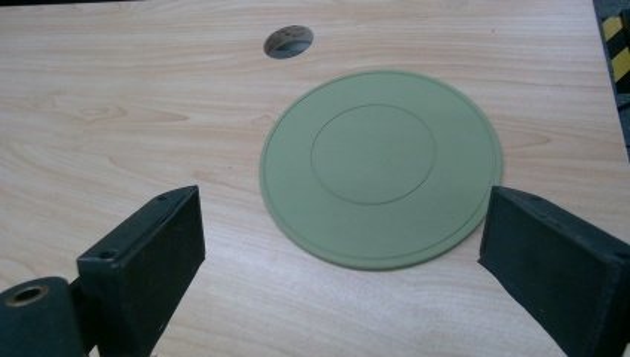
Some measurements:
Relative to the camera, is the spot at (260, 152) farther off than the spot at (456, 247)?
=> Yep.
How distant is the spot at (57, 158) from the spot at (207, 119)? (in cm)
=> Best guess: 14.7 cm.
Which is nearer to the camera, would you say: the spot at (332, 29) or the spot at (391, 252)?
=> Looks like the spot at (391, 252).
